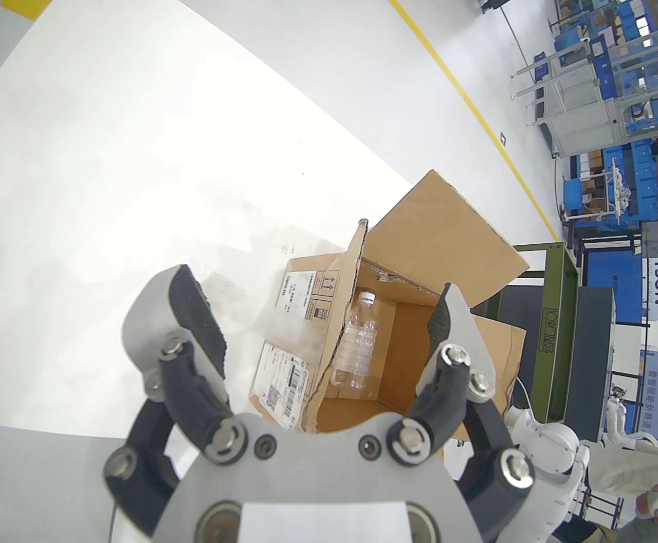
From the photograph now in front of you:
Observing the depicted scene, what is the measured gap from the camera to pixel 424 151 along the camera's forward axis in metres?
1.712

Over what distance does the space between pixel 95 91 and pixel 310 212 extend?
33.3cm

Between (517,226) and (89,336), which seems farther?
(517,226)

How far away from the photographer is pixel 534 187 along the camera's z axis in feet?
10.262

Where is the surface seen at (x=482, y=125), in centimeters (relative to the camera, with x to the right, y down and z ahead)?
(153.8, -140.7, 222.0)

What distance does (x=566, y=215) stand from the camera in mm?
4226

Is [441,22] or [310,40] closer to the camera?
[310,40]

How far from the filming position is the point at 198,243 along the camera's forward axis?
0.346 meters

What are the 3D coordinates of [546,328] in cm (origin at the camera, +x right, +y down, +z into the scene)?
(79.9, 19.2, 82.2)

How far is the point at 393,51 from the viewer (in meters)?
1.506

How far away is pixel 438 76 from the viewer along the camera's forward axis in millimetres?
1795

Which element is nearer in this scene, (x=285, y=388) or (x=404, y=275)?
(x=285, y=388)

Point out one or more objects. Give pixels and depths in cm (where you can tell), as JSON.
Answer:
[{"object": "clear bottle", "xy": [354, 349]}, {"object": "box", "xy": [442, 242], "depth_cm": 30.6}]

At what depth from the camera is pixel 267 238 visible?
403 mm

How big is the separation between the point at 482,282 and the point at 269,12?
4.772 ft

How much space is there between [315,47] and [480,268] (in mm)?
1430

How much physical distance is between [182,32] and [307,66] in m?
1.083

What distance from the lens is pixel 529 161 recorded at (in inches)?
118.31
